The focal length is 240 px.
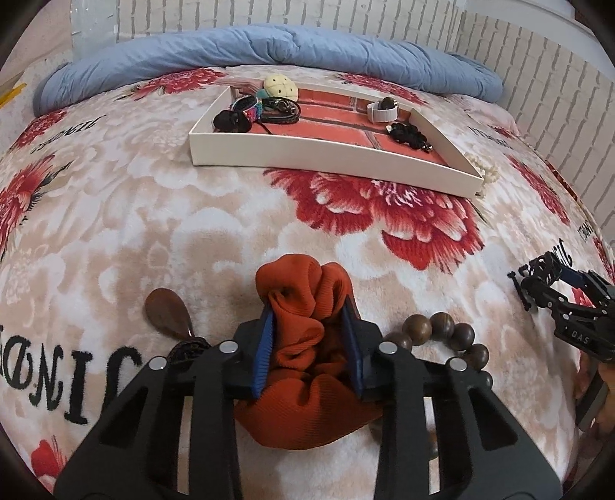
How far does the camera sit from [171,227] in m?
0.15

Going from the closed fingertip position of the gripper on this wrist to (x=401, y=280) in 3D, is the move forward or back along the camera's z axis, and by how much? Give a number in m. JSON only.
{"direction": "forward", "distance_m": 0.028}

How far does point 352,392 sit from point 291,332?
36 mm

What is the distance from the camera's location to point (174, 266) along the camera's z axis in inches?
5.39

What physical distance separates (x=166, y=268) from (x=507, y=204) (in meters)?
0.44

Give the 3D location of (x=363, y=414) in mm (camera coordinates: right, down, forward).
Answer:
(20, 61, 68)

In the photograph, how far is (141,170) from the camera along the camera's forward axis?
0.18m

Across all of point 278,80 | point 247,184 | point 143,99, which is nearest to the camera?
point 247,184

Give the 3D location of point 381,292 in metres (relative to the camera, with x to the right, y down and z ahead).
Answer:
(0.049, 0.032, 0.150)

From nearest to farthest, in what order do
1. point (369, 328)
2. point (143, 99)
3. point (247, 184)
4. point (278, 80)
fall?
1. point (369, 328)
2. point (247, 184)
3. point (278, 80)
4. point (143, 99)

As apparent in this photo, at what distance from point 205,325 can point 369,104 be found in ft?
1.32

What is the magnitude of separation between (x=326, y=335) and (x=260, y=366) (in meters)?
0.04

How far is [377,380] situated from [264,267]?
6.9cm

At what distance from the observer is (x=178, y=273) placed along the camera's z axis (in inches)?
5.29

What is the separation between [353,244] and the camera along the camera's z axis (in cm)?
17.2

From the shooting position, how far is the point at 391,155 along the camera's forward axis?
7.96 inches

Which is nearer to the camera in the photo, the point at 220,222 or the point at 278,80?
the point at 220,222

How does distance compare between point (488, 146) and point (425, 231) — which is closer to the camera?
point (425, 231)

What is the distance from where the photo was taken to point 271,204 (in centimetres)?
18.4

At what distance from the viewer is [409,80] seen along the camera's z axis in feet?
2.16

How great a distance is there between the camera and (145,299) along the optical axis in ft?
0.39

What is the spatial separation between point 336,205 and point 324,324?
0.380ft

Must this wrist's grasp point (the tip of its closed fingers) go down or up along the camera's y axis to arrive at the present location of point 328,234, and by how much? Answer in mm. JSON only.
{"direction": "up", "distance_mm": 42}

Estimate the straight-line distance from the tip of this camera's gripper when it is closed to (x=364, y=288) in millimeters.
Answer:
43

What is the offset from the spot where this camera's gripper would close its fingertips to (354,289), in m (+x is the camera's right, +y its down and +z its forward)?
(0.031, -0.006, 0.018)

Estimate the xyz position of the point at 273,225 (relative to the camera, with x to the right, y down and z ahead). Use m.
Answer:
(-0.025, -0.014, 0.171)

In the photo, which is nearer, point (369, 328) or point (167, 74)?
point (369, 328)
